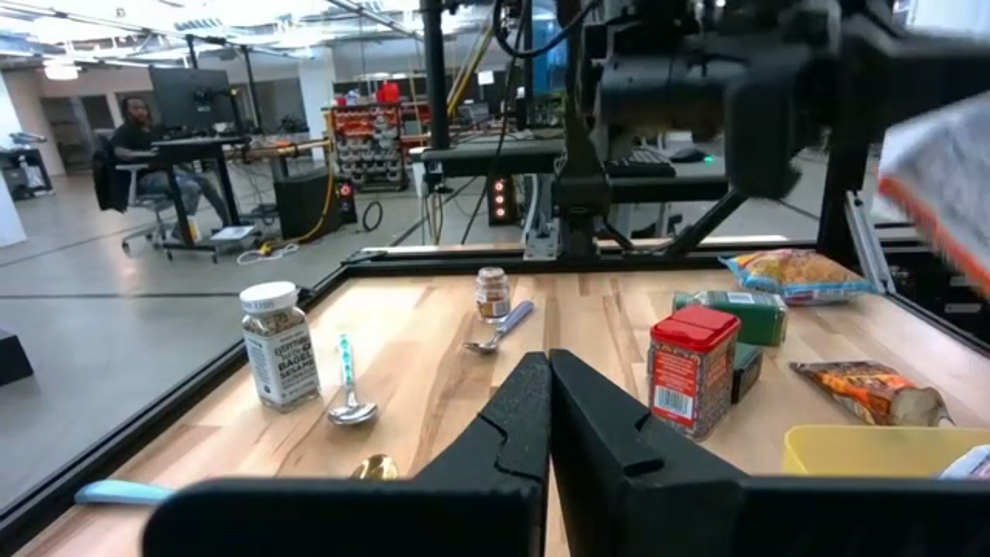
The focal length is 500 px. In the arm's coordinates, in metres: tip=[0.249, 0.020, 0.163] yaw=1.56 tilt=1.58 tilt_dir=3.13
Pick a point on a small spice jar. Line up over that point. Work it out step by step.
Small spice jar: pixel (273, 324)
Where the gripper would land: below the image
Error right in the image ≈ -0.213 m
Error up in the image ≈ 0.292 m
Image right, in the arm's axes = (cos(yaw), sin(yaw)) = (cos(1.56), sin(1.56)) = (0.011, 1.000)
Image up, in the arm's axes = (-sin(yaw), cos(yaw)) = (-1.000, 0.011)
Move = error right × image right + error up × image up = -0.213 × (0.011, 1.000) + 0.292 × (-1.000, 0.011) = (-0.294, -0.210) m
Goal = tip + move = (0.249, 0.020) + (-0.294, -0.210) = (-0.045, -0.190) m
Distance to move = √((-0.294)² + (-0.210)²) = 0.361 m
Lined up before the move (within 0.02 m)? 0.361 ≥ 0.02, so no
